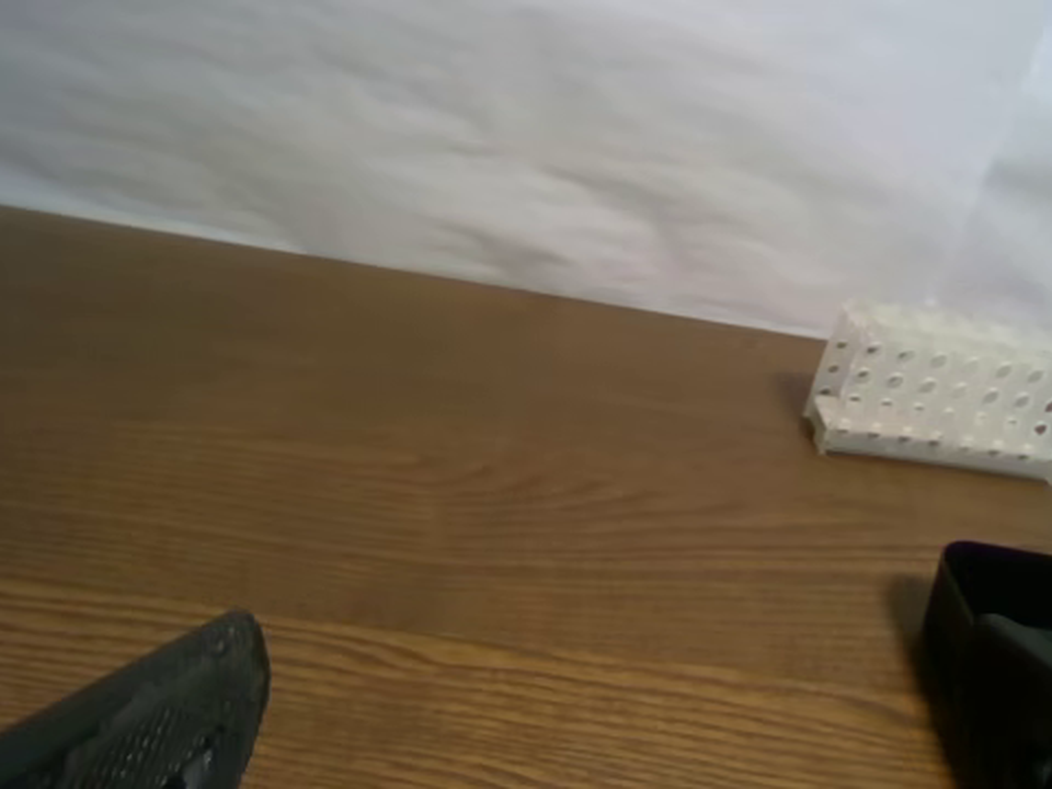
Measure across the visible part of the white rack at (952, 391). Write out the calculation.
Real size: about 9.7 cm
Edge pixels: (952, 463), (971, 322)
Apparent size = sqrt((971 - 952)^2 + (463 - 322)^2) = 142 px
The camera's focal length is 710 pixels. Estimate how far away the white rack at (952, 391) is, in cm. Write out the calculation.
Depth = focal length * real size / apparent size = 710 * 9.7 / 142 = 48.5 cm
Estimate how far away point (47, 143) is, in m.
0.58
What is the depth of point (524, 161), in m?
0.58
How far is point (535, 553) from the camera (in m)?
0.36
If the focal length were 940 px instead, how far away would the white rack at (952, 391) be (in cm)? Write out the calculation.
Depth = focal length * real size / apparent size = 940 * 9.7 / 142 = 64.2 cm
